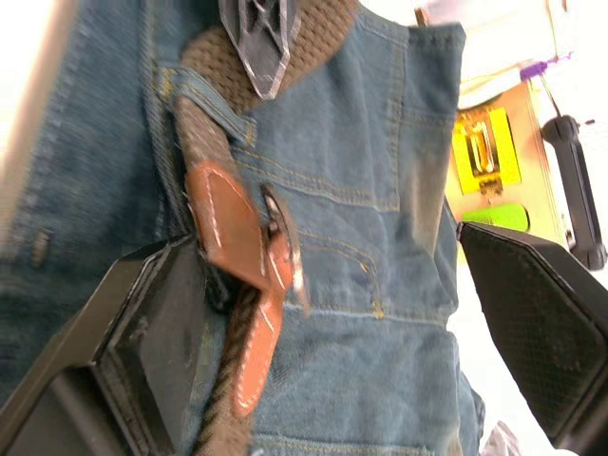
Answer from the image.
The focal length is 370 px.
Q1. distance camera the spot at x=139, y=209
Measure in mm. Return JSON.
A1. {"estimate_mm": 115}

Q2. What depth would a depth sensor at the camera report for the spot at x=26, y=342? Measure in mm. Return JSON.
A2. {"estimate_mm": 86}

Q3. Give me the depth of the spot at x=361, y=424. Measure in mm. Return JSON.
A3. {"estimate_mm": 208}

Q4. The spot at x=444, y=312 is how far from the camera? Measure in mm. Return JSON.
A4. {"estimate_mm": 324}

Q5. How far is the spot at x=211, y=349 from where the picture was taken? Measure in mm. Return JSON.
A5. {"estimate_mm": 107}

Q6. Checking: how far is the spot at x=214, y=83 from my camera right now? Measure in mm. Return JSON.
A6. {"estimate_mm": 144}

